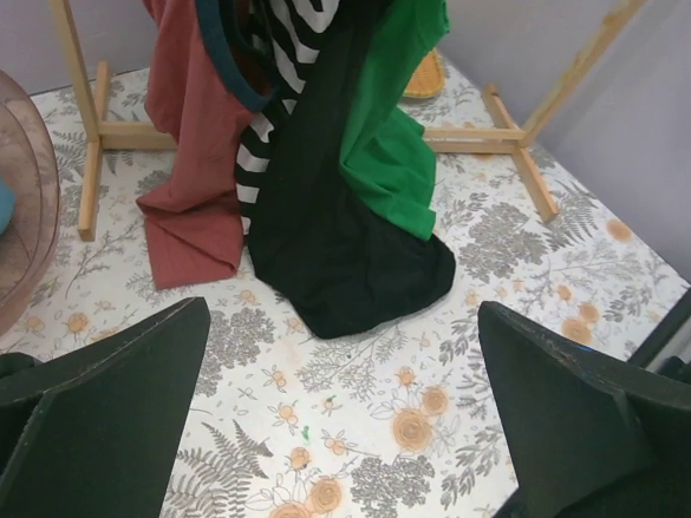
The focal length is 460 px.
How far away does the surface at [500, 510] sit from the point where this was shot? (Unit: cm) 44.6 cm
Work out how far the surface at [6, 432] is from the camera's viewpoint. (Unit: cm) 6.4 cm
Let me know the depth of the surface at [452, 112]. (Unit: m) 0.750 m
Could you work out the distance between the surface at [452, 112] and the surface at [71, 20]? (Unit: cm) 53.9 cm
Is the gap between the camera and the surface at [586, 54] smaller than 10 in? no
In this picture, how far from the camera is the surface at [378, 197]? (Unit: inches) 21.9 in
